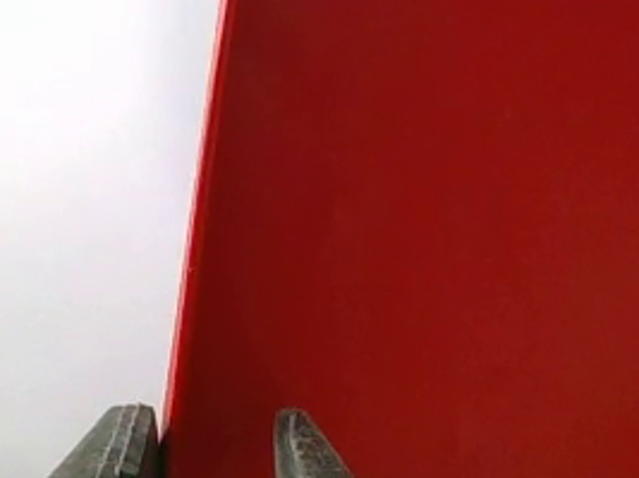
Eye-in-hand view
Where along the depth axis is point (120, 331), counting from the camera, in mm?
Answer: Approx. 841 millimeters.
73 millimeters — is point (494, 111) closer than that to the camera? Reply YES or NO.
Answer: NO.
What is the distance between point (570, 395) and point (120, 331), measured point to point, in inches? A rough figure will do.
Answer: Approx. 28 inches.
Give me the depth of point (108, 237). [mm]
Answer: Approx. 830 millimeters.
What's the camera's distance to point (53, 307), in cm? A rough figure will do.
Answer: Approx. 86 centimeters.
